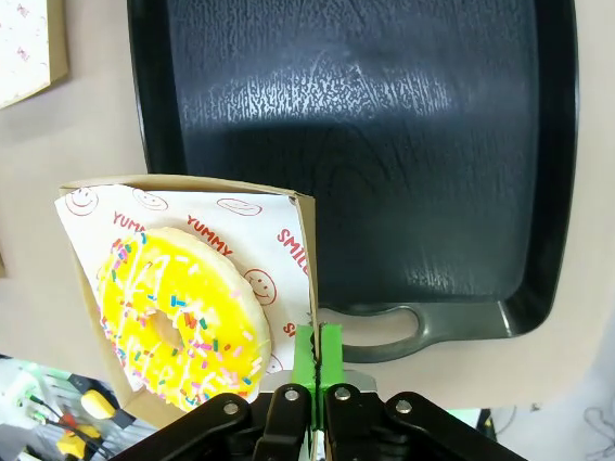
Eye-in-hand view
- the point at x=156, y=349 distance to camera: 16.4 cm
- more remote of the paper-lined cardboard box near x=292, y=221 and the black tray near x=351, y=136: The black tray
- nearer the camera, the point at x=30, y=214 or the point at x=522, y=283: The point at x=522, y=283
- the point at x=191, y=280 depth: 14.2 cm
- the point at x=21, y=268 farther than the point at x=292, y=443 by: 27.6 cm
